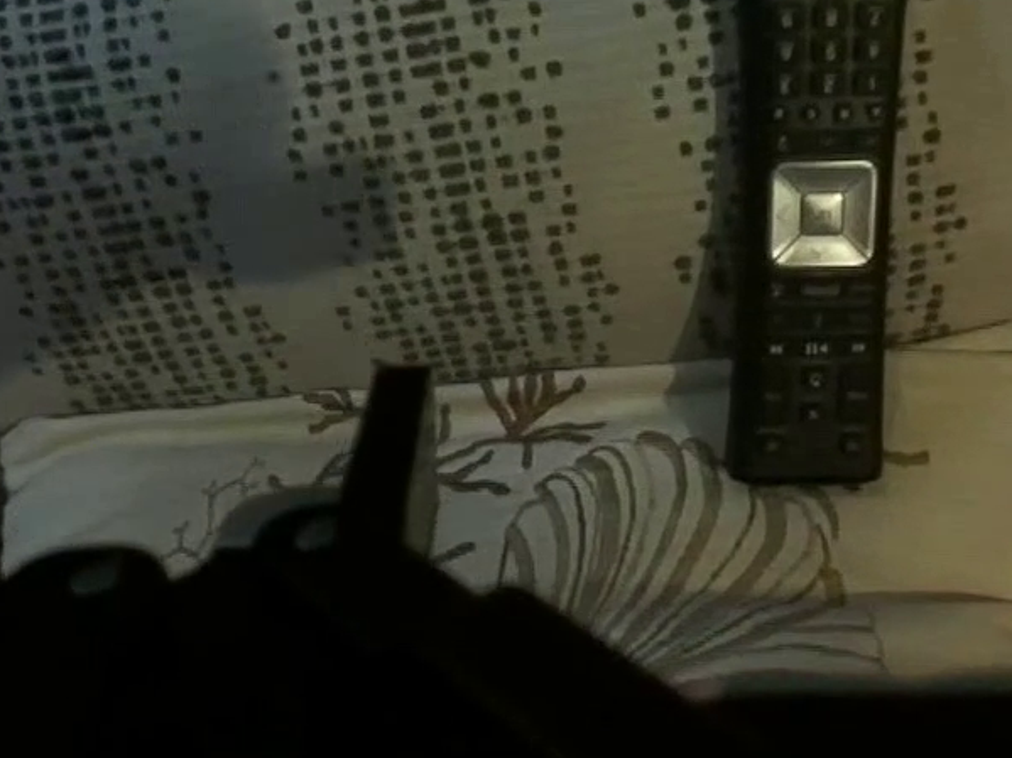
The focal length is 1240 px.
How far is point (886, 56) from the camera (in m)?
0.372
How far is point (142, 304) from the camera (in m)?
0.437
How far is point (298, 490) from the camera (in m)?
0.444
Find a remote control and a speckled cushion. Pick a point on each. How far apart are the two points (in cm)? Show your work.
Remote control: pixel (821, 134), depth ≈ 37.8 cm
Speckled cushion: pixel (465, 102), depth ≈ 39.9 cm
Offset across the image ≈ 11.1 cm
Depth offset = 39.9 - 37.8 = 2.1 cm
Total distance = √(offset across the image² + depth offset²) = √(11.1² + 2.1²) = 11.3 cm
